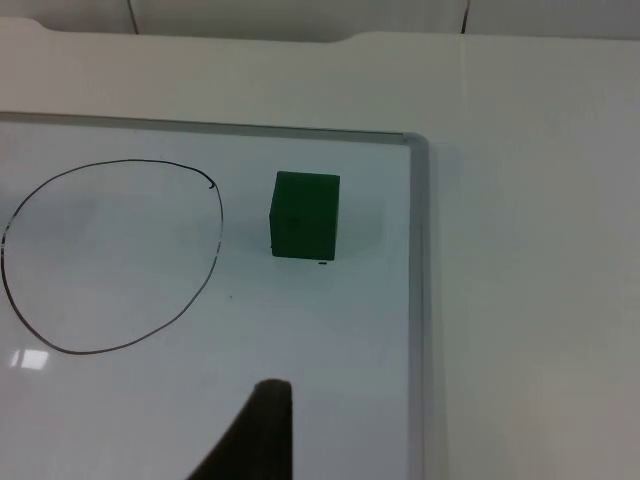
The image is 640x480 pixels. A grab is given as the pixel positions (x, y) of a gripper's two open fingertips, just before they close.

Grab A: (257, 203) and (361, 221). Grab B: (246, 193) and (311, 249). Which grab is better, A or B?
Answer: A

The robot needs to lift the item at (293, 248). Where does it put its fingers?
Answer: [[262, 218], [351, 223]]

